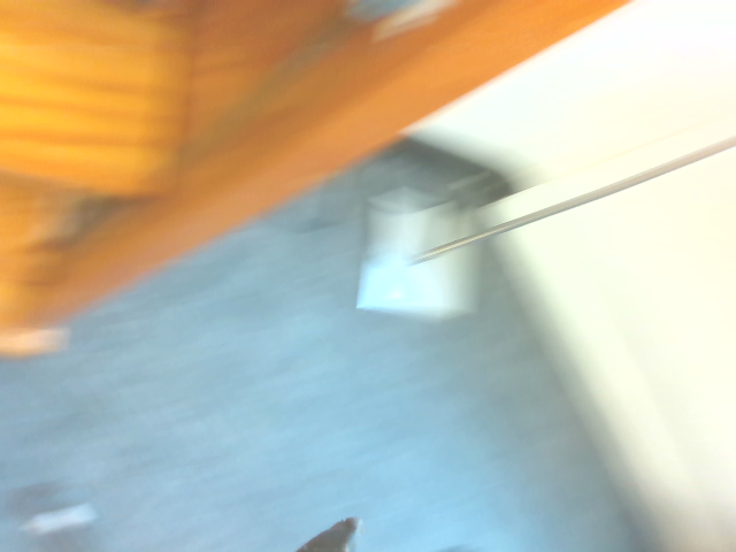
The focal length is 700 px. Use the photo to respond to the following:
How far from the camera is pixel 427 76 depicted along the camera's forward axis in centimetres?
36.0

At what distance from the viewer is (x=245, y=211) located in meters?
0.539

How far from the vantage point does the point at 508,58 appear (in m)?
0.342

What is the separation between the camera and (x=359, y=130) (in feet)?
1.364

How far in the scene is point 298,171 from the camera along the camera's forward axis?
47.3cm

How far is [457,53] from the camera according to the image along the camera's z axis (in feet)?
1.119

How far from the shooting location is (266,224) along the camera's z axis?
1.539 metres

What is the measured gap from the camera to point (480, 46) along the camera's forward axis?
0.335m
